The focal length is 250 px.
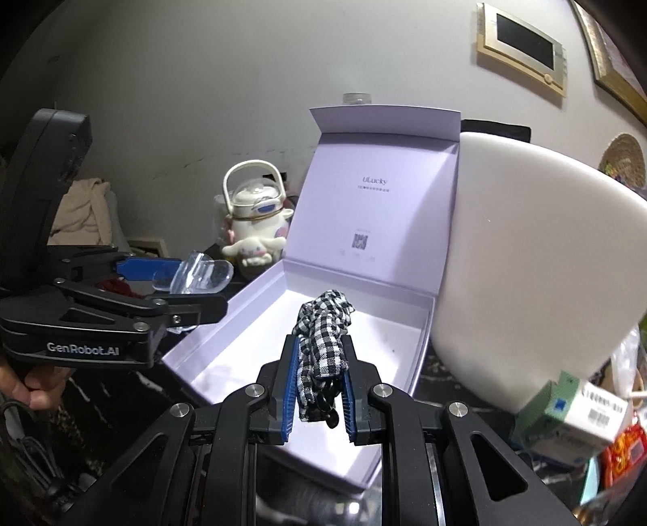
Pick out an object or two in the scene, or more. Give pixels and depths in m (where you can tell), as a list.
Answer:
- black-and-white checked scrunchie (323, 340): 0.105 m
- green carton (574, 412)

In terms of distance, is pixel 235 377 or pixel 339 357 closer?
pixel 339 357

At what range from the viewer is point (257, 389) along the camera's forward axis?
0.076m

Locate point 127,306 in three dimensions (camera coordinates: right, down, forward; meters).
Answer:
(-0.086, 0.014, 0.088)

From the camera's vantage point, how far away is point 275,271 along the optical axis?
0.354 meters

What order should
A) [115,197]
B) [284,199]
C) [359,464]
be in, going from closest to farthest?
[359,464] < [284,199] < [115,197]

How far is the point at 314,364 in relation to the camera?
0.096 meters

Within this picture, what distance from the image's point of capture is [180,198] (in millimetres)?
719

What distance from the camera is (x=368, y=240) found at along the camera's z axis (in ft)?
1.024

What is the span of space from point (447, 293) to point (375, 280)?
9.2 centimetres

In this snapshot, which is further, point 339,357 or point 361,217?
point 361,217

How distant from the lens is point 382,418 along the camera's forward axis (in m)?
0.067

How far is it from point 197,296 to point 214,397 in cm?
16.6

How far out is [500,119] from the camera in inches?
13.15

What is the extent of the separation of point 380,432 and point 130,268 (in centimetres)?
19.0

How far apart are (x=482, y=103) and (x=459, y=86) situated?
0.057m

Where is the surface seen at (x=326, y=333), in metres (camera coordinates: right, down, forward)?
(0.004, 0.025, 0.109)

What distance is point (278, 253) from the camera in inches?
14.42
